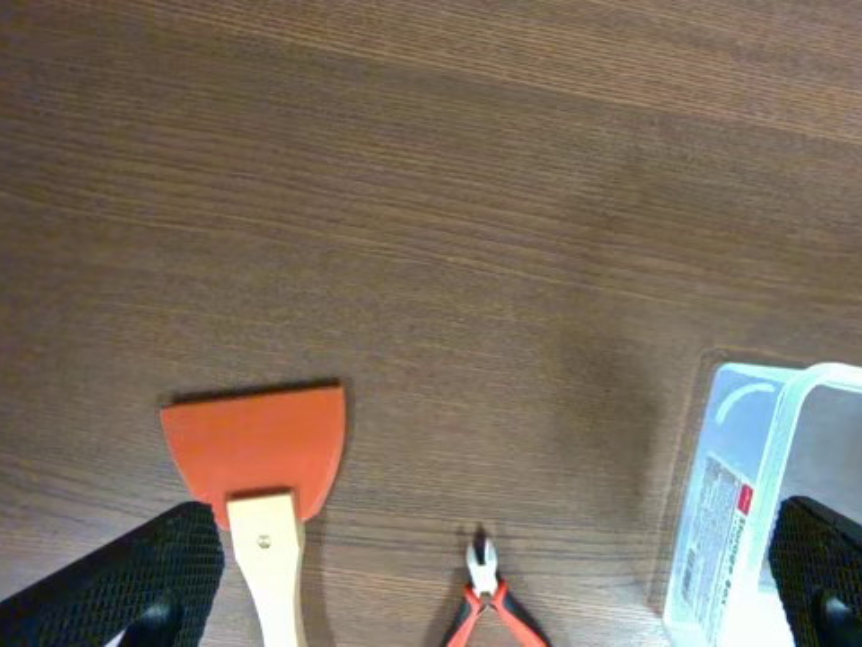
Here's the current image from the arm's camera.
If the image is rotated 180 degrees, which side of the white label at 724,495 does the wooden handle at 261,514 end up on: right or left?

right

From the camera's view, which side of the wooden handle at 261,514 faces away from the white label at 724,495, left or right, so a sideways reach there won't hit the white label at 724,495?

left

